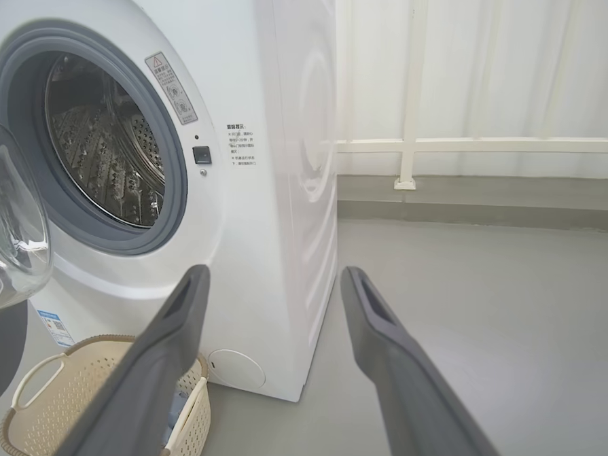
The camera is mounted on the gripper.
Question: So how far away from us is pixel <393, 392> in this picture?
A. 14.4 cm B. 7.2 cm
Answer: B. 7.2 cm

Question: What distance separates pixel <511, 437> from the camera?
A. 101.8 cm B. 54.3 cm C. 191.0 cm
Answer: B. 54.3 cm

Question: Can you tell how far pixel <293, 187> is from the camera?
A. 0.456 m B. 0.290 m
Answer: A. 0.456 m

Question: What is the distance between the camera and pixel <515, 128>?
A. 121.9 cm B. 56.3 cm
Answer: A. 121.9 cm

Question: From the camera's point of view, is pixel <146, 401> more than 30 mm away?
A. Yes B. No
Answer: A. Yes

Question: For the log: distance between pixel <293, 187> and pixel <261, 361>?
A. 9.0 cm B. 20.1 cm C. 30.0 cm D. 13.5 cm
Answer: C. 30.0 cm

